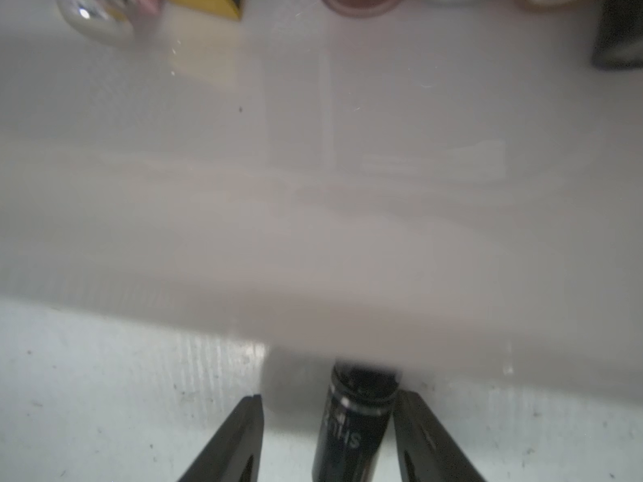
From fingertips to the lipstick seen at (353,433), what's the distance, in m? Approx. 0.013 metres.
